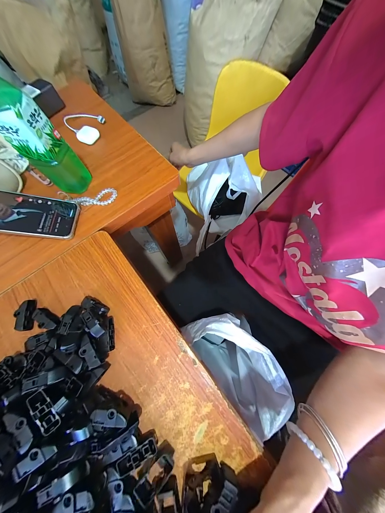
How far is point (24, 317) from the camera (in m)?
0.256
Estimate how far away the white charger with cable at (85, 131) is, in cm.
42.3
